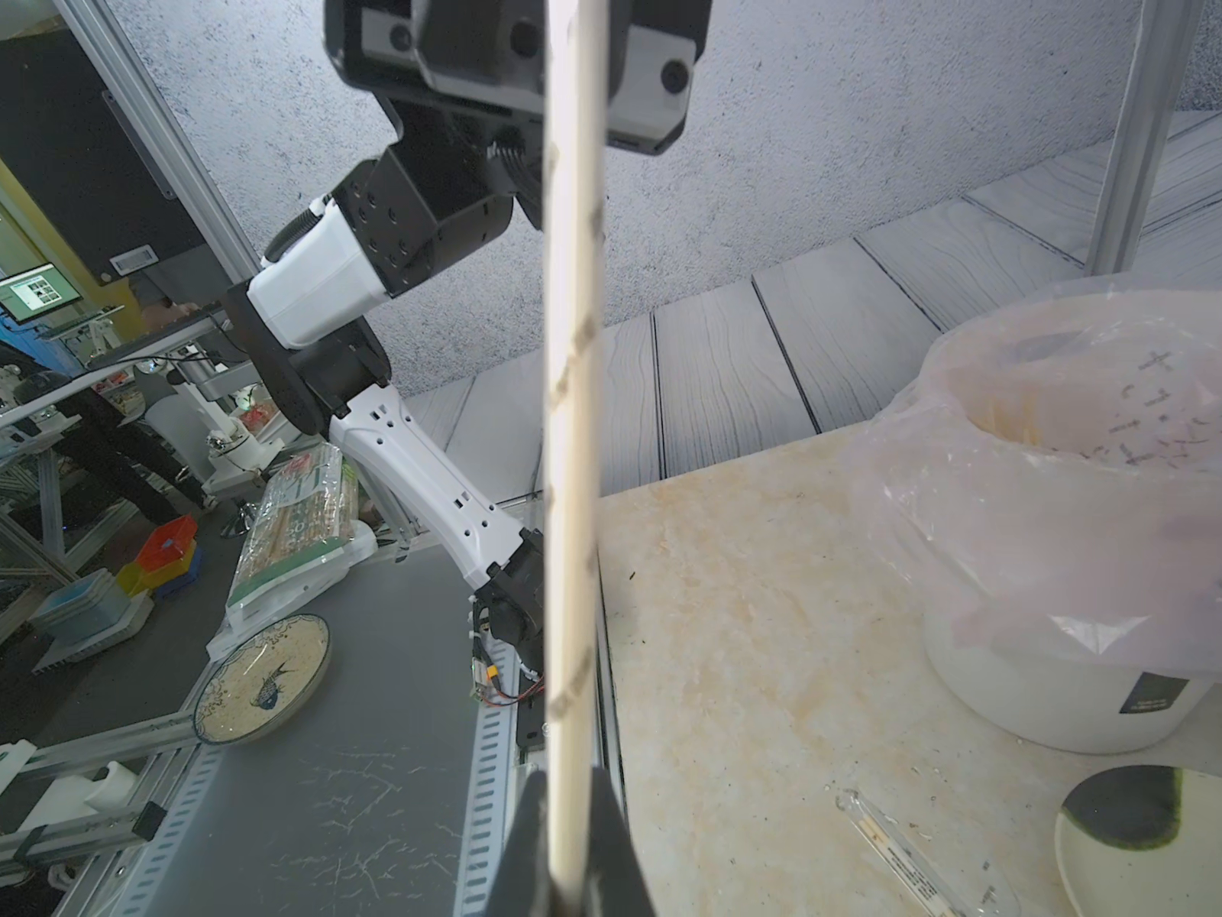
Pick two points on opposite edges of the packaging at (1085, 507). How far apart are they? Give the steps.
Physical span ≈ 23.5 cm
Opposite edges: (1066, 659), (1114, 278)
Apparent span = √((1114 - 1066)² + (659 - 278)²) = 384 px
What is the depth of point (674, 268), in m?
0.628
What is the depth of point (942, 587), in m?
0.309
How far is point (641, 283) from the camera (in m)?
0.638
